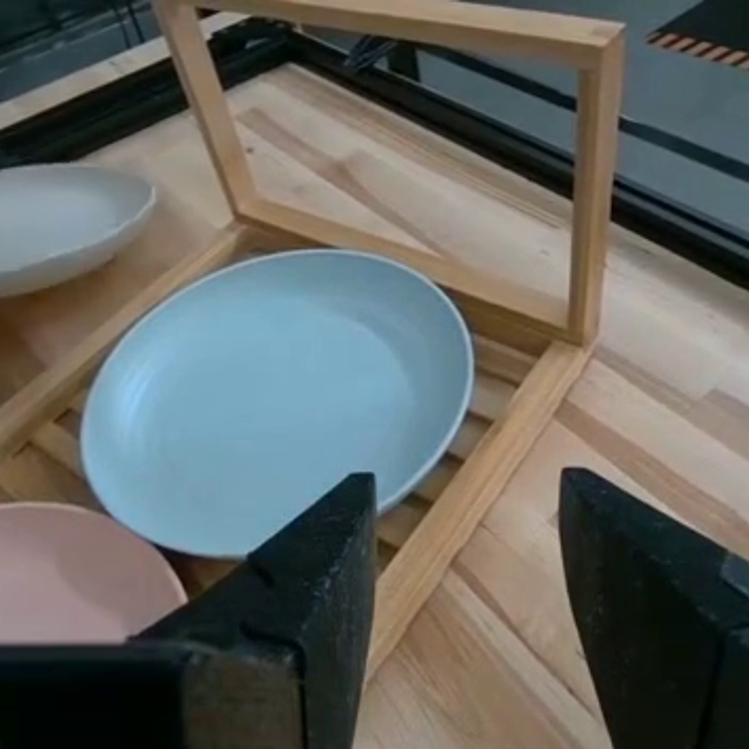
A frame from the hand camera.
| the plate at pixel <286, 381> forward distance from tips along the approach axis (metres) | 0.249 |
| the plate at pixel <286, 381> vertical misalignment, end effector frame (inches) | 2.9 down |
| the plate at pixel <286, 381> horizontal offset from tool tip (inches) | 2.9 left |
